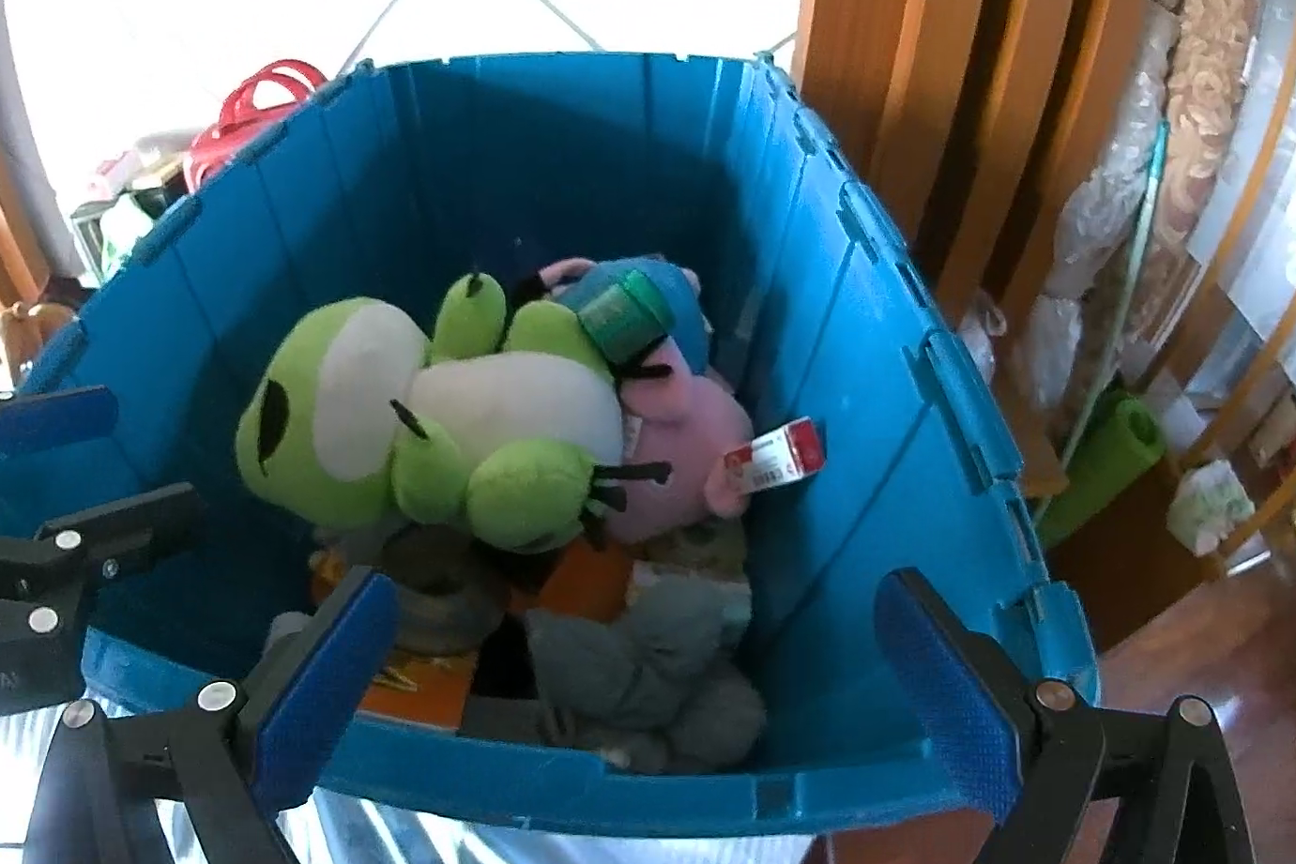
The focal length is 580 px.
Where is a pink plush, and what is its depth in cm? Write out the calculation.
Position in the image: (696, 436)
Endpoints: (670, 529), (721, 380)
Size in the image = √((721 - 670)² + (529 - 380)²) = 157 px
True size ≈ 9.5 cm
Distance = focal length × true size / size in the image = 580 × 9.5 / 157 = 35.1 cm
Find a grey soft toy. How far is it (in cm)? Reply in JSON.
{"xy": [645, 690], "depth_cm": 26.2}
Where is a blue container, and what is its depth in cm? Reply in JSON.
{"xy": [404, 178], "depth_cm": 54.2}
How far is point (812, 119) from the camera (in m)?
0.33
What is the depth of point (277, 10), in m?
0.56
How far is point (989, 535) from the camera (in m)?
0.14
